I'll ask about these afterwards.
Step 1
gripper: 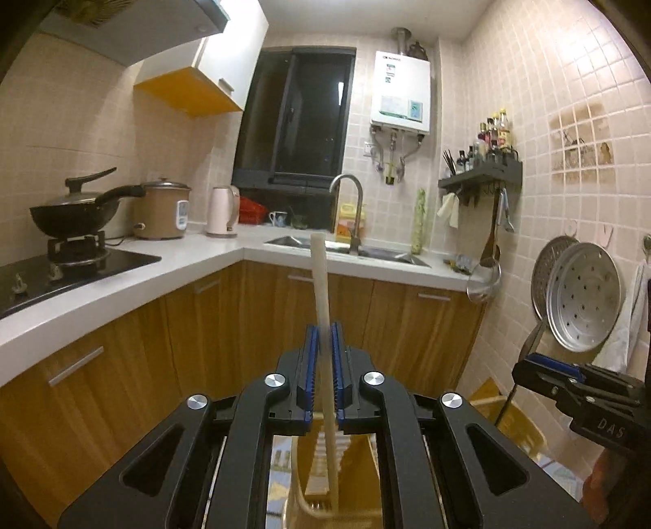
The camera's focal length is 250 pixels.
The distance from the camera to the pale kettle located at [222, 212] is 42.5in.
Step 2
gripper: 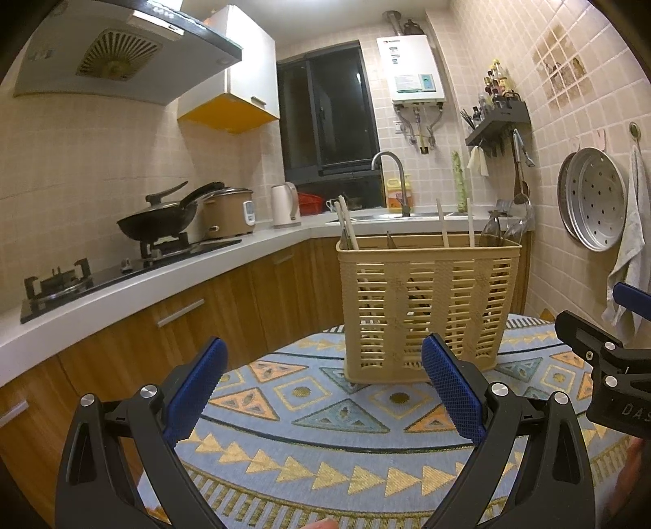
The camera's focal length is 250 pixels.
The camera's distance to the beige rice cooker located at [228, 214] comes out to 44.8in.
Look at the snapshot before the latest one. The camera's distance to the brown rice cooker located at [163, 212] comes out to 33.4in.
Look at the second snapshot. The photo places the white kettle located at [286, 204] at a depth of 51.8in.
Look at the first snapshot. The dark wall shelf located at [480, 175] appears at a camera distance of 29.6in.
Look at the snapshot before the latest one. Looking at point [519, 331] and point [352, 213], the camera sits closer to point [519, 331].
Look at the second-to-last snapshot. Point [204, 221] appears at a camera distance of 50.7in.
